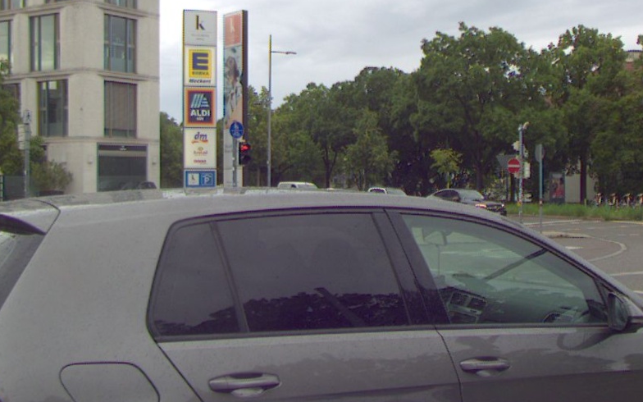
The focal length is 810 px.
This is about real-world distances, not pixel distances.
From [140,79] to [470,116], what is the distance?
1069 inches

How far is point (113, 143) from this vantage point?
49806 mm

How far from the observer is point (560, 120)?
62918mm

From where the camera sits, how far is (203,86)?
1542 inches

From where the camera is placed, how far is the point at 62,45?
48.0 metres

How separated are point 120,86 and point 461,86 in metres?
24.7

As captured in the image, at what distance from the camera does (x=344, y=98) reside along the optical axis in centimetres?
7716

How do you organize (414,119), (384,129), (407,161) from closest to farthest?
(414,119) < (384,129) < (407,161)

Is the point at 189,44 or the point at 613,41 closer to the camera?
the point at 189,44

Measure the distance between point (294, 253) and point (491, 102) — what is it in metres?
58.1

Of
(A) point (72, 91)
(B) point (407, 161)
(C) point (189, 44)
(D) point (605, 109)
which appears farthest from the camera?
(B) point (407, 161)

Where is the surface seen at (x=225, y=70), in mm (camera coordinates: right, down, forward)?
(-4826, -6286, 39929)

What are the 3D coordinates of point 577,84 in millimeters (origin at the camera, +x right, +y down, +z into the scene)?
(19674, -8577, 62369)

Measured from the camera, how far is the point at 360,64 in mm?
73536

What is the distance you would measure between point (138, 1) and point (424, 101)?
22.4 metres

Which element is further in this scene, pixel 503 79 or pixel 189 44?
pixel 503 79

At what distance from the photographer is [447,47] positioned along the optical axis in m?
64.0

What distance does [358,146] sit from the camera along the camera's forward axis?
5986cm

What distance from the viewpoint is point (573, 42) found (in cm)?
7028

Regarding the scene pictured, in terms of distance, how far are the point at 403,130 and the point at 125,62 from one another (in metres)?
31.4

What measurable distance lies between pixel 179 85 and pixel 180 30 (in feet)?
8.35

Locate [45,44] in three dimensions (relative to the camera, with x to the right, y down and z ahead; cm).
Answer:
(-2085, -1132, 6005)

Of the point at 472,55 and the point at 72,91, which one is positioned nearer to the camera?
the point at 72,91
